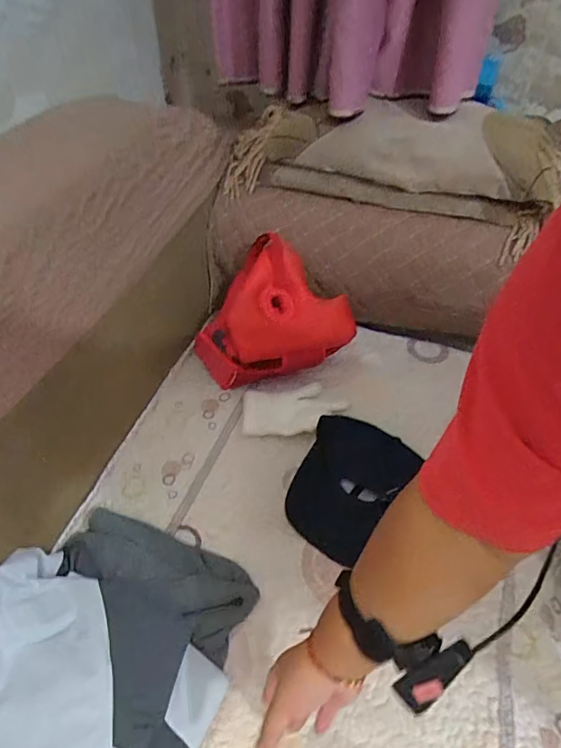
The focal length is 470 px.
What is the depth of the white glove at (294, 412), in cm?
84.6
